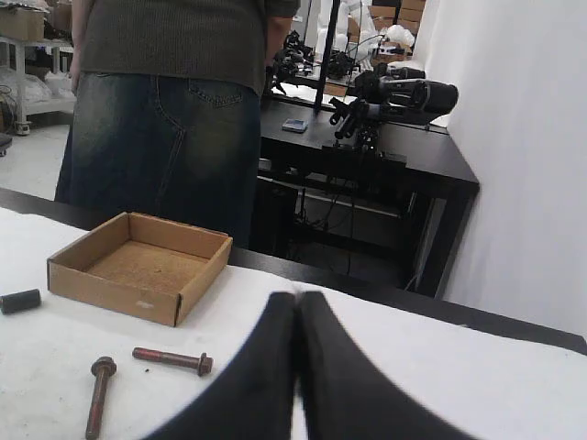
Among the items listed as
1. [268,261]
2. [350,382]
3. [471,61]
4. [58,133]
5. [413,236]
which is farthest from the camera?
[58,133]

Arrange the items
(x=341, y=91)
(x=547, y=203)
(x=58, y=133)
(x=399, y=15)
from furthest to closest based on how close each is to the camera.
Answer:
1. (x=399, y=15)
2. (x=58, y=133)
3. (x=341, y=91)
4. (x=547, y=203)

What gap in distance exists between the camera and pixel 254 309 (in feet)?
1.707

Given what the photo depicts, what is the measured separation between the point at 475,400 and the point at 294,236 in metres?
1.898

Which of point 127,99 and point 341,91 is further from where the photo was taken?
point 341,91

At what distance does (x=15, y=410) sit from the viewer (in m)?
0.345

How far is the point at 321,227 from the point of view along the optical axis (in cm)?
252.2

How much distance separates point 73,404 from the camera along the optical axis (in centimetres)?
35.9

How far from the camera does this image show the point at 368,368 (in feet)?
0.262

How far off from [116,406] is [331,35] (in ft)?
6.354

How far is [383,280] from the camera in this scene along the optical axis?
2110 mm

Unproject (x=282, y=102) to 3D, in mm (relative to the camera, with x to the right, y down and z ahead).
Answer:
(-56, -459, 2136)

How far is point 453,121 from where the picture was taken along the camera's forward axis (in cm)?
196.8

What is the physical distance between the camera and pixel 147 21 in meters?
0.821

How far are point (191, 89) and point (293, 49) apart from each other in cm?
178.7

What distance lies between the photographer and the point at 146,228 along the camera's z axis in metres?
0.613

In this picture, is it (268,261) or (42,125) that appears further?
(42,125)

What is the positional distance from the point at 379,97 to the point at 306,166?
0.970 feet

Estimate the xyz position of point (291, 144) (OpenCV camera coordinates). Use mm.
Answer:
(-8, -167, 1377)

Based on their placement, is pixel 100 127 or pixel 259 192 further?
pixel 259 192

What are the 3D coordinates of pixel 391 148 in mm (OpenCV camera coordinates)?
(329, -168, 1521)

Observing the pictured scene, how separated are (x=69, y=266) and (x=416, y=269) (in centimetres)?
175.1

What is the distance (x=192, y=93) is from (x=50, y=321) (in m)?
0.500
